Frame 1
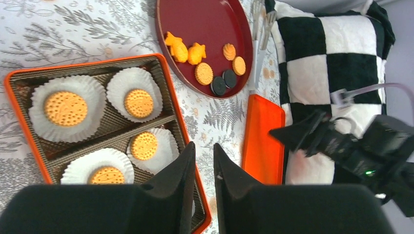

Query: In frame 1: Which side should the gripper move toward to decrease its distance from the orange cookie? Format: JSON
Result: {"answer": "left"}
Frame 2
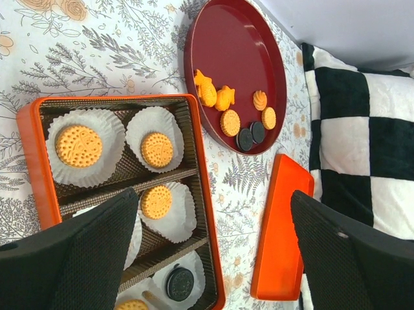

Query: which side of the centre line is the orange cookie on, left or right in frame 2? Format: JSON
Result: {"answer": "left"}
